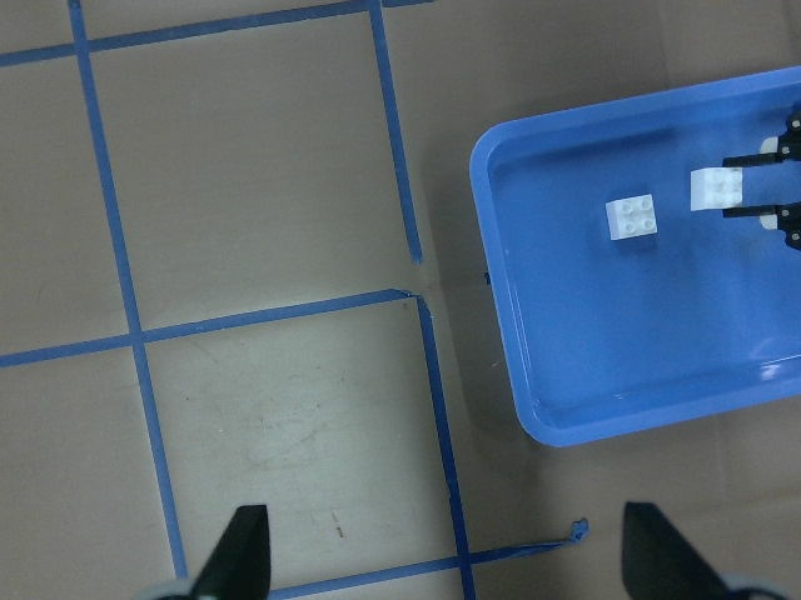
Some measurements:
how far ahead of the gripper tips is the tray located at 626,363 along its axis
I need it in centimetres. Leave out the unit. 34.2
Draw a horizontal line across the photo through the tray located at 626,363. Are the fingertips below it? yes
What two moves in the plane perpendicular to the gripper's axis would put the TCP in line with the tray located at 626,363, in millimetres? right: 178, then down: 34
